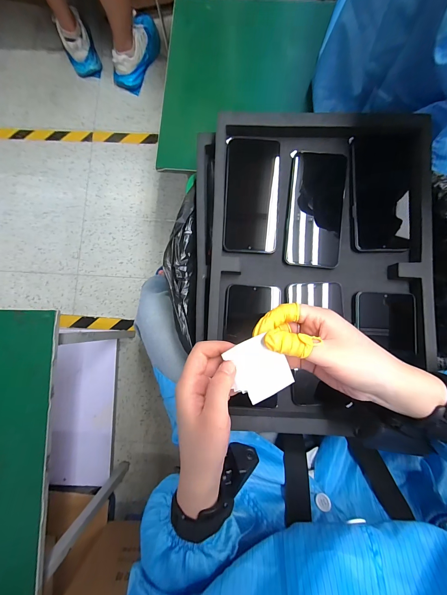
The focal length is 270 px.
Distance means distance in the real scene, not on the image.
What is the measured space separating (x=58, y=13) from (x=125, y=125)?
0.39m

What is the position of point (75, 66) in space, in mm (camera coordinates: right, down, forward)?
(-620, -970, 1123)

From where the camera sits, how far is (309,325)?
0.824 feet

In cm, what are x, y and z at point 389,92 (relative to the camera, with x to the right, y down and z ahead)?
(25.1, -30.9, 40.4)

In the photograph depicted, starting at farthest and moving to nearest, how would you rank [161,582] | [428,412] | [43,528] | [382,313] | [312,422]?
[382,313] → [43,528] → [312,422] → [161,582] → [428,412]

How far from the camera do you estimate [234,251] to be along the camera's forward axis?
384 millimetres

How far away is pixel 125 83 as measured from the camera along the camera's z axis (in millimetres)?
1095

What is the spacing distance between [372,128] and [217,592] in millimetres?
548

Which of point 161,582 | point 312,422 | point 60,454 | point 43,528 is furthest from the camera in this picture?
point 60,454

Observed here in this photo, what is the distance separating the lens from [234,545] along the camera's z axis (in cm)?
27.7

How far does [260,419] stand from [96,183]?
43.80 inches

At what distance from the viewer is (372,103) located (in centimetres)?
44.2

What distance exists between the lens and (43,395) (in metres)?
0.50

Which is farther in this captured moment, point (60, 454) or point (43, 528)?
point (60, 454)

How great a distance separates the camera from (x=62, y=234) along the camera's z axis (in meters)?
1.06

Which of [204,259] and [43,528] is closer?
[204,259]

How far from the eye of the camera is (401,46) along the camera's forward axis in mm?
355

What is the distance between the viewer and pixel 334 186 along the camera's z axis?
389 mm

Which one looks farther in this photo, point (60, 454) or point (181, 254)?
point (60, 454)

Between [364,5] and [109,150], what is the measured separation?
0.98 meters

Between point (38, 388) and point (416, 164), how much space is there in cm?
72.6

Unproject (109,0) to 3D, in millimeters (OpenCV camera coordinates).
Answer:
(-358, -936, 844)

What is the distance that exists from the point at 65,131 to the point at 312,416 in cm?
138.0
